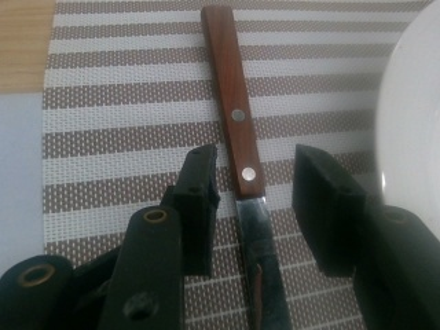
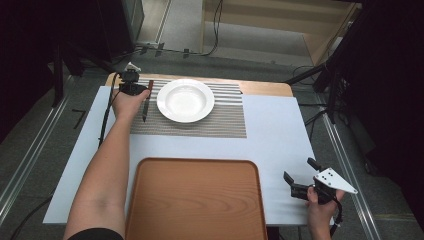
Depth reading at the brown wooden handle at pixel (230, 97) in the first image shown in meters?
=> roughly 0.141 m
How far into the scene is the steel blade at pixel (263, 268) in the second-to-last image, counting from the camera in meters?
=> roughly 0.120 m
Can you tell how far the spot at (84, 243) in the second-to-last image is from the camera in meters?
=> roughly 0.119 m
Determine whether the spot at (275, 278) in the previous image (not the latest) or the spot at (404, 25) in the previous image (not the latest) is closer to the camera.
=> the spot at (275, 278) in the previous image (not the latest)
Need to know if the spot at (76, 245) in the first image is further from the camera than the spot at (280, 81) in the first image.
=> no
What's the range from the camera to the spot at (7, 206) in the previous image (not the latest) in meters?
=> roughly 0.120 m
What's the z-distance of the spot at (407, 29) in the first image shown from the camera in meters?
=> roughly 0.129 m
